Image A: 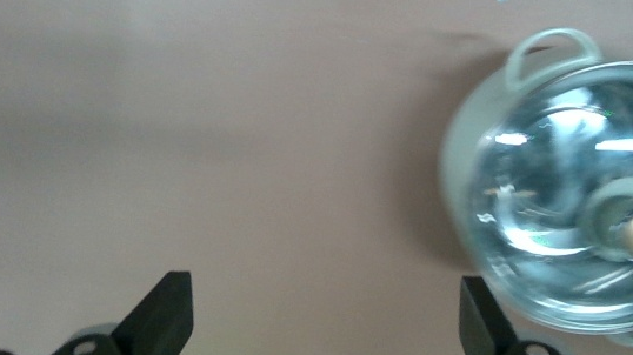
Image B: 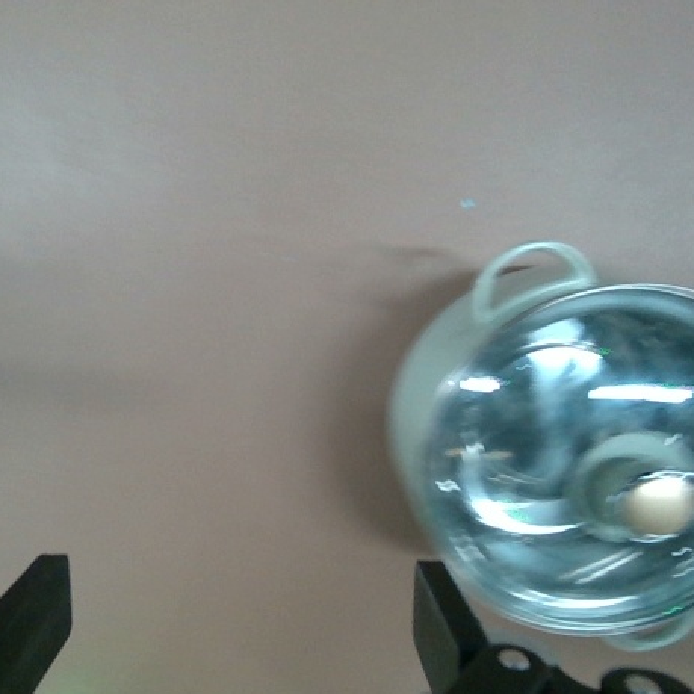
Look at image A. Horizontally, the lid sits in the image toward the right.
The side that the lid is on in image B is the right.
